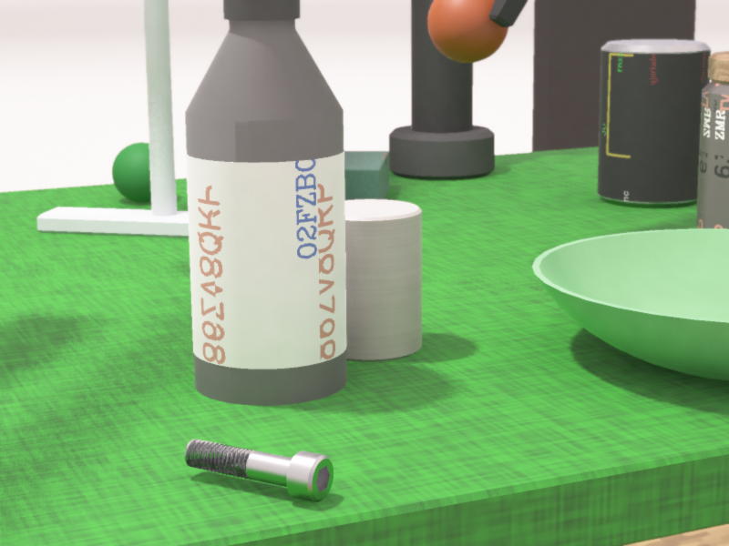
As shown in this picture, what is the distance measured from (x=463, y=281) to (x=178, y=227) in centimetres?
21.0

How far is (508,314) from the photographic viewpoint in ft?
2.30

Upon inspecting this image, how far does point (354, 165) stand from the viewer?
3.258 feet

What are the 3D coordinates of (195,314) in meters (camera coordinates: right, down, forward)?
(-0.068, 0.017, 0.575)

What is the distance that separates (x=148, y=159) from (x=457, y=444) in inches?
20.95

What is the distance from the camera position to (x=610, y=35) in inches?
108.45

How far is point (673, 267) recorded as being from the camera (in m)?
0.70

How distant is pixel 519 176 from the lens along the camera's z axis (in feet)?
3.68

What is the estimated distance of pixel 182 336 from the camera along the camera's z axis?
26.26 inches

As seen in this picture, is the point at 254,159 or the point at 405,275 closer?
the point at 254,159

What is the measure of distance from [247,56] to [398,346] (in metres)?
0.15

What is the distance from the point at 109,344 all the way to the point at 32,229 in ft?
0.96

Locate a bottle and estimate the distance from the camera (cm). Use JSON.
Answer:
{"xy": [266, 216], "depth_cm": 54.8}

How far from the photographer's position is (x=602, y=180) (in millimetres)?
997

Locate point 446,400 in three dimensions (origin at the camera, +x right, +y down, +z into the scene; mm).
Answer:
(32, 51, 569)

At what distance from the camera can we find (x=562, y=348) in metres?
0.64

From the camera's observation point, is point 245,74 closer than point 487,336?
Yes

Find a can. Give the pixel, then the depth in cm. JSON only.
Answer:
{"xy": [651, 122], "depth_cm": 96.2}
